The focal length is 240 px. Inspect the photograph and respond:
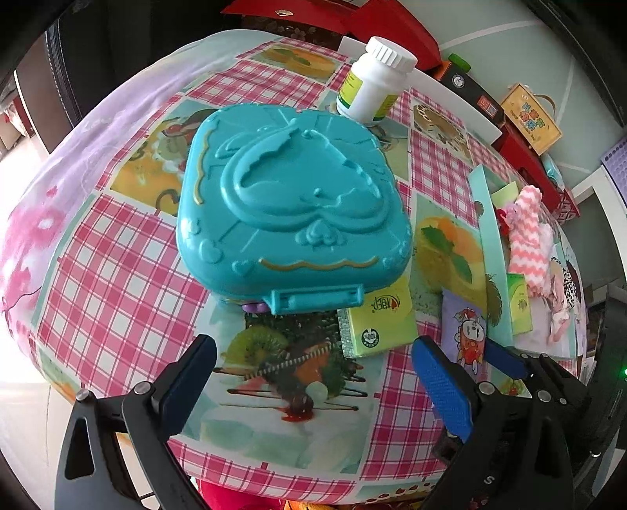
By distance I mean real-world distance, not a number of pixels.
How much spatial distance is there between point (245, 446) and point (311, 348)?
72 millimetres

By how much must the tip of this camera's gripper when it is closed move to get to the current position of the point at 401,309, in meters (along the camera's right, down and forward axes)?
(0.055, -0.011, 0.008)

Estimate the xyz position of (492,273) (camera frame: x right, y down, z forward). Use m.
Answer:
(0.178, 0.003, 0.190)

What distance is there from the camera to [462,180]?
25.4 cm

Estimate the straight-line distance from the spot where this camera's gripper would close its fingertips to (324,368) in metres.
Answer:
0.03

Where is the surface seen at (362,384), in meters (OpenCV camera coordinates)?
(0.032, 0.072, 0.138)

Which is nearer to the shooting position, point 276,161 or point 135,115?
point 276,161

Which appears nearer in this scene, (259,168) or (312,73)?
(259,168)

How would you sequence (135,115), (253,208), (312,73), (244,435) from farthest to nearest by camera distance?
(312,73) → (135,115) → (244,435) → (253,208)

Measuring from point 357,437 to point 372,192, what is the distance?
138mm

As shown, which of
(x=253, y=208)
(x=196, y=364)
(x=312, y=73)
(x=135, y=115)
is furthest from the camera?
(x=312, y=73)

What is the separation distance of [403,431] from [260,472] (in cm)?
9.7

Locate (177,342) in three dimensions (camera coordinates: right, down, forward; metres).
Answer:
(-0.077, 0.042, 0.118)

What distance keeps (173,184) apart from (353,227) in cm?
14.3

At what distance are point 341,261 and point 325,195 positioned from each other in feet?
0.07

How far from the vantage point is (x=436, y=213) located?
0.21m

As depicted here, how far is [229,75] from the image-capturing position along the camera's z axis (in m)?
0.20

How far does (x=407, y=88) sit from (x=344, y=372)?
44.6 cm

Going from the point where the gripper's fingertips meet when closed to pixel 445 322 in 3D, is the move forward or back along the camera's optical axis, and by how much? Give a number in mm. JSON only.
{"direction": "forward", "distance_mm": 29}

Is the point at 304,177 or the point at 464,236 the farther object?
the point at 464,236

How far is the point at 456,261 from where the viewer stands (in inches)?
7.71

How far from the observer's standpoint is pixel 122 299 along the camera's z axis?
114mm

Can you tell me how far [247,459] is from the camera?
0.331 ft

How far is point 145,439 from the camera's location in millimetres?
42

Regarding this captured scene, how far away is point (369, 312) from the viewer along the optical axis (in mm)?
132

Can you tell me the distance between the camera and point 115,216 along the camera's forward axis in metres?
0.13

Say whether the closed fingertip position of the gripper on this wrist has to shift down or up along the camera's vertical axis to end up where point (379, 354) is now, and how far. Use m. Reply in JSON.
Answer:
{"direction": "down", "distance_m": 0.022}
